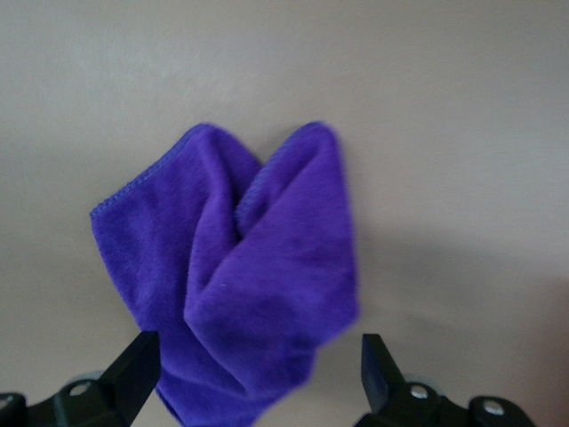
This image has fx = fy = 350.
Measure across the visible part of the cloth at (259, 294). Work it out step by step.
True size ≈ 16.3 cm
Opposite edges: (190, 129), (297, 386)
Size in the image = sqrt((297 - 190)^2 + (386 - 129)^2) = 278 px
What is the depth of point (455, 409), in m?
0.10
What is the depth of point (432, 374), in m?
0.23
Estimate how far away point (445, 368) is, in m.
0.23
